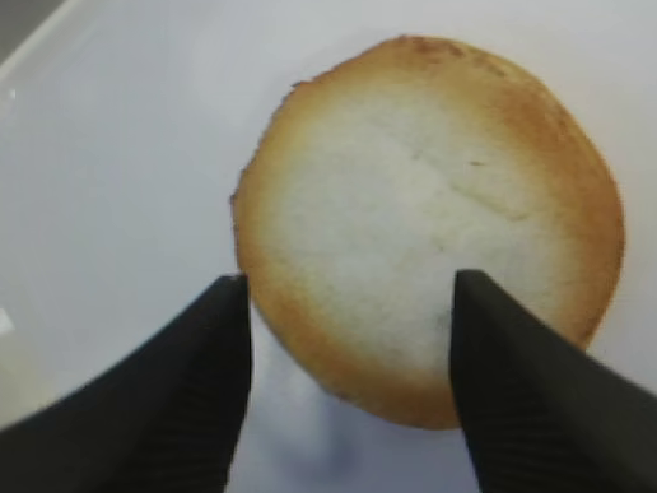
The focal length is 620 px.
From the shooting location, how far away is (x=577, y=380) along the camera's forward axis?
7.9cm

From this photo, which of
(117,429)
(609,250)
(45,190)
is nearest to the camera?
(117,429)

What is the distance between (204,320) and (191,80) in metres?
0.11

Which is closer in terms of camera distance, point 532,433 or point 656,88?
point 532,433

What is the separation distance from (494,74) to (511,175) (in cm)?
2.3

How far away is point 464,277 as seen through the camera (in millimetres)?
116

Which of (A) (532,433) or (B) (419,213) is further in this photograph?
(B) (419,213)

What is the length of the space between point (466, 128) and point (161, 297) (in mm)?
110

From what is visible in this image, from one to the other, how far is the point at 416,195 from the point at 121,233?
0.10 metres

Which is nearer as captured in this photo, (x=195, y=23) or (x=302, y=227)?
(x=302, y=227)

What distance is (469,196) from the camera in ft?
0.48

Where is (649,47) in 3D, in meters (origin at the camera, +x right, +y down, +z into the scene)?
(0.076, -0.047, 0.143)

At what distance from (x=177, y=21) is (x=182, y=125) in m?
0.03

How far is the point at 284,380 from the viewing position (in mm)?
189

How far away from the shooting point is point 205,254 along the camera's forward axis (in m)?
0.19

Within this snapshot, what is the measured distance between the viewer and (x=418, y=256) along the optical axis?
153 mm

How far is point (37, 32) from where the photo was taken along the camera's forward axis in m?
0.20

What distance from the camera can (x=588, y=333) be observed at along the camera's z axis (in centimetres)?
14.8

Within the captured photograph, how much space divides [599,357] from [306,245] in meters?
0.08

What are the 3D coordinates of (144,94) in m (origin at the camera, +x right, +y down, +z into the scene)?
(-0.056, -0.046, 0.190)

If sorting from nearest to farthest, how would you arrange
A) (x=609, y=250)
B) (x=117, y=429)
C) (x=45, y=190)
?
(x=117, y=429) → (x=609, y=250) → (x=45, y=190)

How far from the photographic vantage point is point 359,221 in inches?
6.12

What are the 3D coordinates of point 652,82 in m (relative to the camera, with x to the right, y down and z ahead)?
(0.077, -0.039, 0.144)
